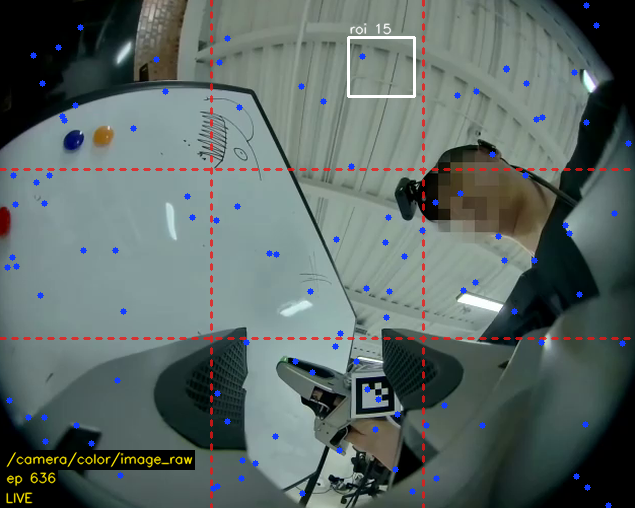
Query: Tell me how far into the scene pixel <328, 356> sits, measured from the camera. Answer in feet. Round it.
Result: 2 feet
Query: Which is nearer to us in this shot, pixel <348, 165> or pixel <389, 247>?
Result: pixel <348, 165>
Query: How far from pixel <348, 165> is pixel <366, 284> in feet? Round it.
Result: 6 feet
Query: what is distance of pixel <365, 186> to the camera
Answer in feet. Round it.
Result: 5 feet
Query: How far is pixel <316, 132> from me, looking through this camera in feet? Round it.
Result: 4 feet
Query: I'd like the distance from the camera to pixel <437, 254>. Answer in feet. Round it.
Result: 6 feet
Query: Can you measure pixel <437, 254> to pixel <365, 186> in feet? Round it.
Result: 4 feet
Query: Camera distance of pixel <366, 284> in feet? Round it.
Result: 8 feet
